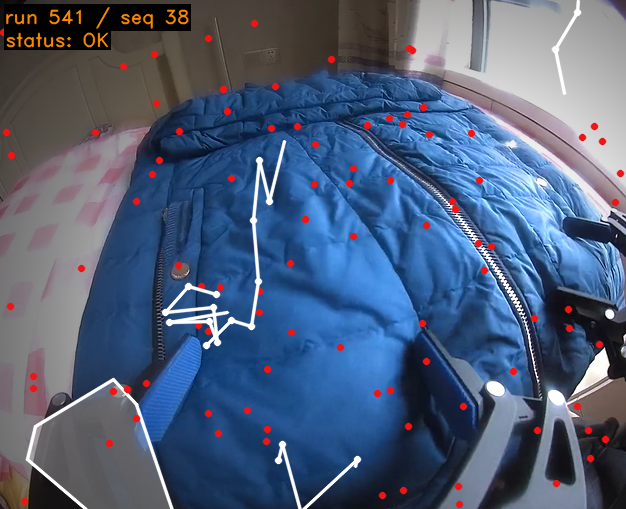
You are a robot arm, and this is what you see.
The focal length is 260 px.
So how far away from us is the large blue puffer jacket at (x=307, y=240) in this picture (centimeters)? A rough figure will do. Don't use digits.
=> Fourteen centimetres
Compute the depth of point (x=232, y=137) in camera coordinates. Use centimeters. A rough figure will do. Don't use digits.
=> Twenty-six centimetres
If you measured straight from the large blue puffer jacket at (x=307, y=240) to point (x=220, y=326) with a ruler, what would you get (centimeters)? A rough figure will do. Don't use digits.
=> Six centimetres
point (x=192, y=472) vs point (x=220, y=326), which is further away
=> Point (x=220, y=326)
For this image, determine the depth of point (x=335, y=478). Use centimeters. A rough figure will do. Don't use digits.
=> Seven centimetres
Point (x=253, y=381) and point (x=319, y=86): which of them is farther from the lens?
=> Point (x=319, y=86)
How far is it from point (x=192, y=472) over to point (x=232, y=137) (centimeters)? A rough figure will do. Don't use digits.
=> Thirty centimetres
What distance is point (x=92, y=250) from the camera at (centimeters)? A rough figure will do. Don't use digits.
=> Nineteen centimetres
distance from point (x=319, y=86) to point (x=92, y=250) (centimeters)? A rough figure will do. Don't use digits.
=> Thirty-five centimetres
